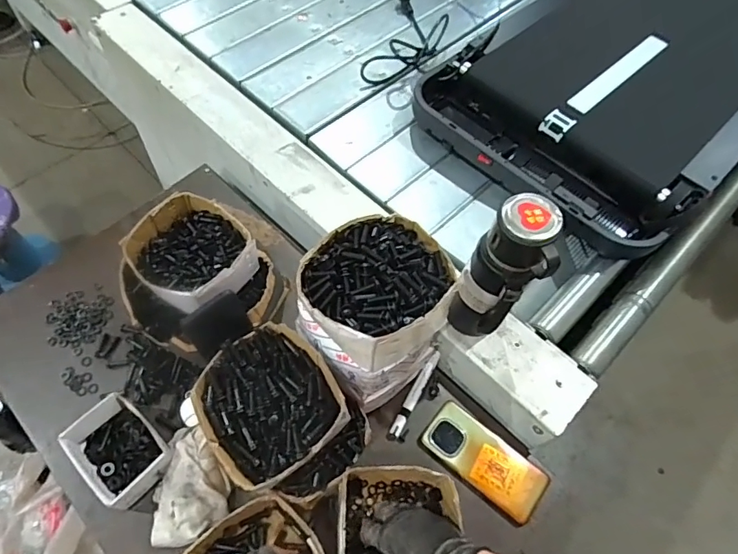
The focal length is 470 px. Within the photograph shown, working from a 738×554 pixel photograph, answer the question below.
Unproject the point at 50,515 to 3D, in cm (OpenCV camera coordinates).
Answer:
(-51.4, 38.5, 72.3)

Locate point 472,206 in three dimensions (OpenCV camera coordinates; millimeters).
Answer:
(172, -118, 810)

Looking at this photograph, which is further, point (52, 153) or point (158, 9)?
point (52, 153)

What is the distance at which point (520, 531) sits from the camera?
3.904 feet

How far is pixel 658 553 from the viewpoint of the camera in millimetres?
1240

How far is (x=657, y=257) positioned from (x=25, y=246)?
164.3 cm

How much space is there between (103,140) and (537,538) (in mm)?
1927

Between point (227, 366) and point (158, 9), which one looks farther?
point (158, 9)

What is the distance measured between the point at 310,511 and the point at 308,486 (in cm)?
7.3

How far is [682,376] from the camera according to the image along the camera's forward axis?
61.57 inches

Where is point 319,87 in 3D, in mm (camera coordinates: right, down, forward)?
(-99, -371, 919)

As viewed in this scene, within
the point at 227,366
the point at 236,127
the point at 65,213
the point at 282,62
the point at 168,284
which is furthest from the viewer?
the point at 65,213

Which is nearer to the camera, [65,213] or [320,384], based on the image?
[320,384]

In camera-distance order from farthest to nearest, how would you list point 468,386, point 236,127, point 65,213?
point 65,213
point 236,127
point 468,386

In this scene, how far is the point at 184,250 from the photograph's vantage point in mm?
663

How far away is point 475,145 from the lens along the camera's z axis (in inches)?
30.76

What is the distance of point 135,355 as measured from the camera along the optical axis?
0.687 metres

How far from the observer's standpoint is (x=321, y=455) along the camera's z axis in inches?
22.74

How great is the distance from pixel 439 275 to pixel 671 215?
0.459 meters

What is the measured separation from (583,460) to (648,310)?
0.754 metres

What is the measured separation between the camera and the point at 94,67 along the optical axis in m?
1.360

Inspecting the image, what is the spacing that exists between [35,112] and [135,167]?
56.4 cm

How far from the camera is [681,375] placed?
1.565 m
